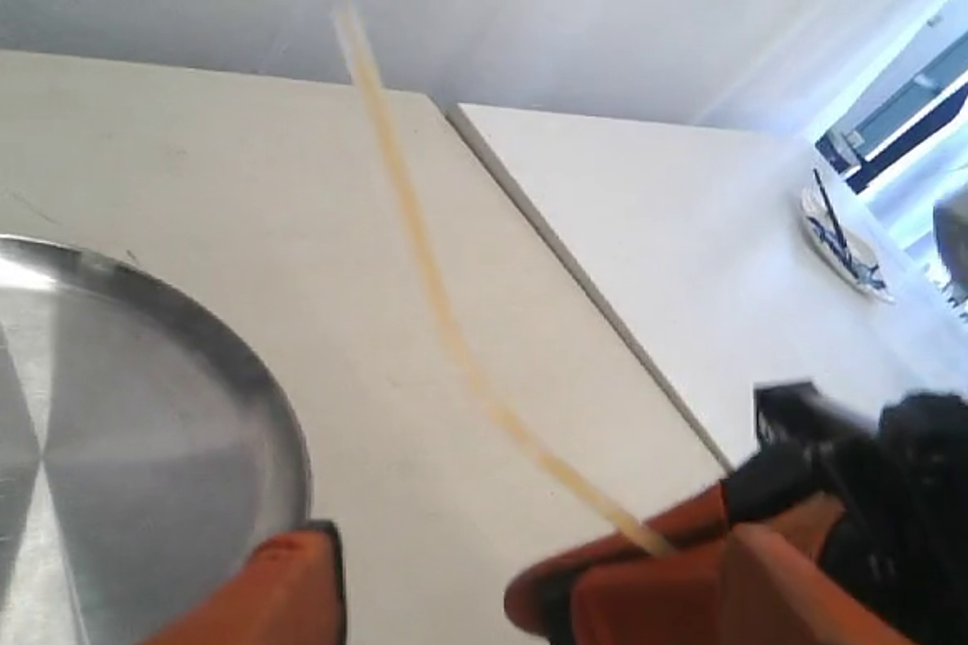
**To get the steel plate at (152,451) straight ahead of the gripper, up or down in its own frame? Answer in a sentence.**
It's down.

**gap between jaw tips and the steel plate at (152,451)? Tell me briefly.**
roughly 36.5 centimeters

